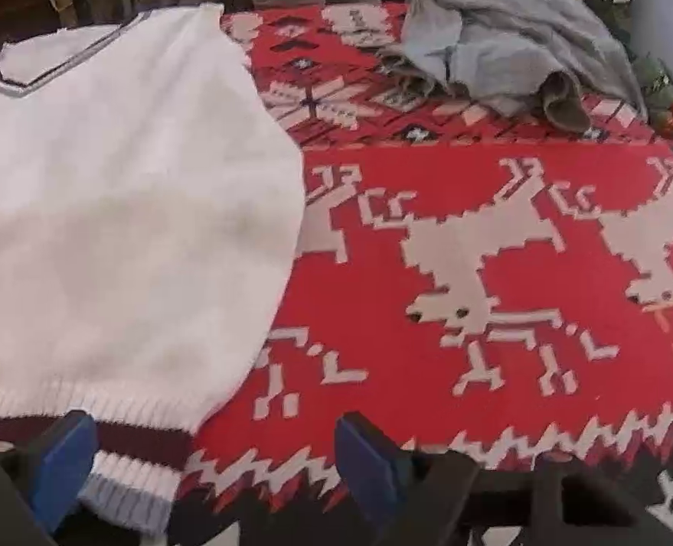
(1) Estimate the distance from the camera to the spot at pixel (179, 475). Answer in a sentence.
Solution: The camera is 0.176 m from the spot at pixel (179, 475).
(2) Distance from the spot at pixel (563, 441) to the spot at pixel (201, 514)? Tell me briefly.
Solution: 0.134 m or so.
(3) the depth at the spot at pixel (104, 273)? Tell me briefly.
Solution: Approximately 0.250 m.
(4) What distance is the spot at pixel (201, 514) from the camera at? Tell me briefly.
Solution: About 0.174 m.
